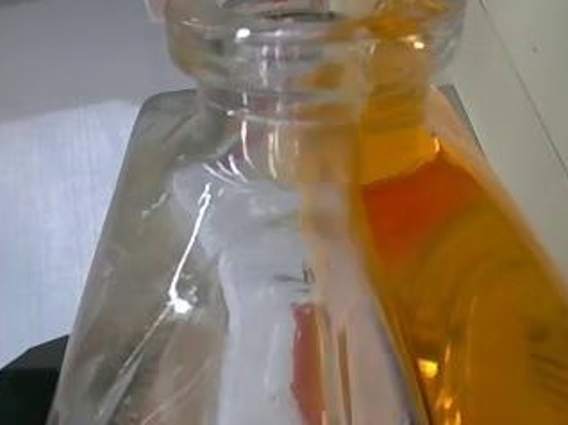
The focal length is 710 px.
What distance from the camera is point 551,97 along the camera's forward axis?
33.2cm

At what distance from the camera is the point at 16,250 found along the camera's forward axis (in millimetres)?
729

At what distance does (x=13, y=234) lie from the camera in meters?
0.736

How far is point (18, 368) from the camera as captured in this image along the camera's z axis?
70 millimetres
